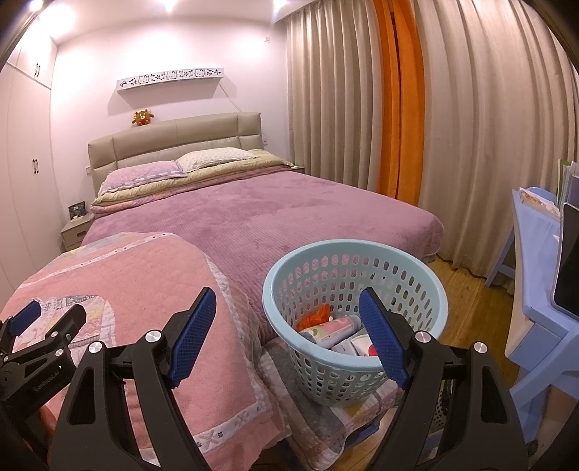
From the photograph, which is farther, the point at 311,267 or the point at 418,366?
the point at 311,267

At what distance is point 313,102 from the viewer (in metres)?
2.08

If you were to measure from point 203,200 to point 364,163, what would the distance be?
139.1 centimetres

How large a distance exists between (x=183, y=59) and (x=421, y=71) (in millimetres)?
2248

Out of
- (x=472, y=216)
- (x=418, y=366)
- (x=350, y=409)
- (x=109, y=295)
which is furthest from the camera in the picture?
(x=472, y=216)

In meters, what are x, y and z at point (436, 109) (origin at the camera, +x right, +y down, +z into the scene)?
(1.042, -0.891, 1.141)

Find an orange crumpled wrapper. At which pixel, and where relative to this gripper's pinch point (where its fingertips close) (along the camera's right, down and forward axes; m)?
[316,314], offset (0.050, 0.120, 0.291)

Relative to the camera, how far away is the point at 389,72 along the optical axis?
4.322 feet

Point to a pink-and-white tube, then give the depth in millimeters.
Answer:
(331, 332), 356 millimeters

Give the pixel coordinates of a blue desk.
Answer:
[543,254]

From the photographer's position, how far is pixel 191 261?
0.32m

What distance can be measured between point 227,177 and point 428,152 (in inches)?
61.23

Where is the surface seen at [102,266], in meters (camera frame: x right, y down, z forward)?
(-0.346, 0.057, 0.301)

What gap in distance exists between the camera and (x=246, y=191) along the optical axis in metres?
1.39

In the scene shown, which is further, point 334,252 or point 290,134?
point 290,134

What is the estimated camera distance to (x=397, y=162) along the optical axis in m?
1.59

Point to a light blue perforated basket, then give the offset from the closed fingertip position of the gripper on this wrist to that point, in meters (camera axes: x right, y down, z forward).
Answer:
[416,275], offset (0.211, 0.031, 0.198)

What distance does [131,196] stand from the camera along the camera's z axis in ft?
4.22

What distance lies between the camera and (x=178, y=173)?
1491 millimetres

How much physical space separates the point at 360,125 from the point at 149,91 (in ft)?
6.95

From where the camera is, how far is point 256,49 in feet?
6.48

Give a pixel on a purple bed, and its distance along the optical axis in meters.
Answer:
(271, 217), 0.966 meters
